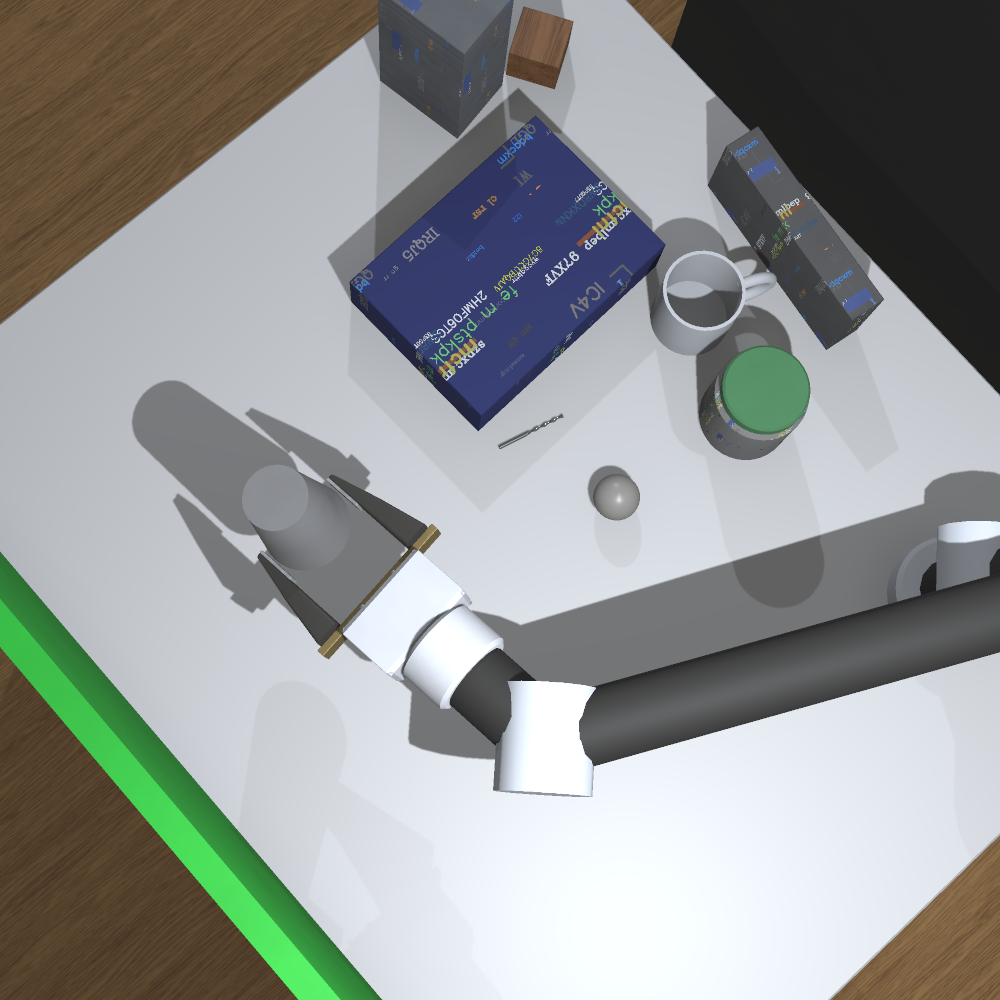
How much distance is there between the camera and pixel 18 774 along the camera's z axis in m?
2.246

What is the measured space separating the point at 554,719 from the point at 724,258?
1.500 ft

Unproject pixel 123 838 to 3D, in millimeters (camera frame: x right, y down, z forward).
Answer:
(-485, 436, 2238)

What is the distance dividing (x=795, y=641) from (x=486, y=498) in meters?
0.349

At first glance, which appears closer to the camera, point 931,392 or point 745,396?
point 745,396

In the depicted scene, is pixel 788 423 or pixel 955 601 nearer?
pixel 955 601

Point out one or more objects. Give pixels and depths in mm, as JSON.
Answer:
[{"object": "cube", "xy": [539, 47], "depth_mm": 1524}, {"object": "jar", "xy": [754, 402], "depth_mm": 1415}]

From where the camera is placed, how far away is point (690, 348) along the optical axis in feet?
4.937

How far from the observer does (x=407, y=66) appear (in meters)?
1.486

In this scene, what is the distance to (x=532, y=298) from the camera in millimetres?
1467

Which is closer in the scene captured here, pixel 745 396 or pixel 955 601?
pixel 955 601

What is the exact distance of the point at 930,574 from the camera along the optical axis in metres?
1.440

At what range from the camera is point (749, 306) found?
153.8 centimetres

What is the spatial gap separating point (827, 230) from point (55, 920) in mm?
1364

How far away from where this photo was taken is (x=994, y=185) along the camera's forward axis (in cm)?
200.6

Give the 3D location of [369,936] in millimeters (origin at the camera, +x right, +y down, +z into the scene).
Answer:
(-106, 356, 1417)

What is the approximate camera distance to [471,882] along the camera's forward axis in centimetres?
143.0

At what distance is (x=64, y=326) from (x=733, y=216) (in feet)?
1.948
